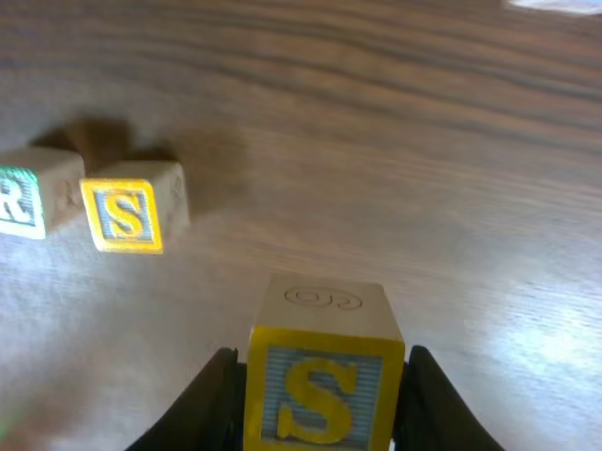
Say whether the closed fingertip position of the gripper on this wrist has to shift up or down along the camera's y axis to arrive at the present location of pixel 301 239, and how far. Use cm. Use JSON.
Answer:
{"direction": "up", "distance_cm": 2.8}

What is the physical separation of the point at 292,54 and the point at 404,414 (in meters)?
0.135

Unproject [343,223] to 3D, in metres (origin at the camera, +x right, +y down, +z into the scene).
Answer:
(0.019, -0.001, 0.186)

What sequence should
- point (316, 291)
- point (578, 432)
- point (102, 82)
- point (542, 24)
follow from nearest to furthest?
point (316, 291), point (542, 24), point (102, 82), point (578, 432)

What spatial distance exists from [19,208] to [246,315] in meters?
0.114

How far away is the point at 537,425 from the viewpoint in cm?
21.8

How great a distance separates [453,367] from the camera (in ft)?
0.690

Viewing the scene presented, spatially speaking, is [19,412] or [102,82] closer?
[102,82]

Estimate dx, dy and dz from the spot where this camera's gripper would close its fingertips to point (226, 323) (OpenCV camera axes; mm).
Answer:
(-39, 18, 122)

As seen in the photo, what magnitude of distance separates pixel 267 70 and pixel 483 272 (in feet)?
0.430

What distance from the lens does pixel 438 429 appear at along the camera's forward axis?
61mm

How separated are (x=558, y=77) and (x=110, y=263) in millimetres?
219

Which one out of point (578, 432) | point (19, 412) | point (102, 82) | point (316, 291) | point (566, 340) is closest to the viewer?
point (316, 291)

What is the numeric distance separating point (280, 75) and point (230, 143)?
36 millimetres

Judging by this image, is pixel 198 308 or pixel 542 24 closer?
pixel 542 24

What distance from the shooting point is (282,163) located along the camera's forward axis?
179mm

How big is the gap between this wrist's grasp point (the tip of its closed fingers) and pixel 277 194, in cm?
10.3

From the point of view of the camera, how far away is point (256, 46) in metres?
0.162

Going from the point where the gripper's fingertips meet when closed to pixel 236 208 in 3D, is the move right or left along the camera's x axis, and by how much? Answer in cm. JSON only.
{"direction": "left", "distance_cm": 3.0}

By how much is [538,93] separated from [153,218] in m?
0.158

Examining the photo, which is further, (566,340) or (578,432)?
(578,432)

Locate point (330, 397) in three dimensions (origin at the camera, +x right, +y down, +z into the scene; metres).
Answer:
(0.005, 0.030, 0.070)

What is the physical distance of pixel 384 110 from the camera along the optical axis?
0.541 feet

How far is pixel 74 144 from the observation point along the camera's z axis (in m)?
0.188

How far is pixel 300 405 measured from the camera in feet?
0.223

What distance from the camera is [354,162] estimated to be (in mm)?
175

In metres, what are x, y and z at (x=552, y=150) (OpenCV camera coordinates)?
(0.101, -0.030, 0.163)
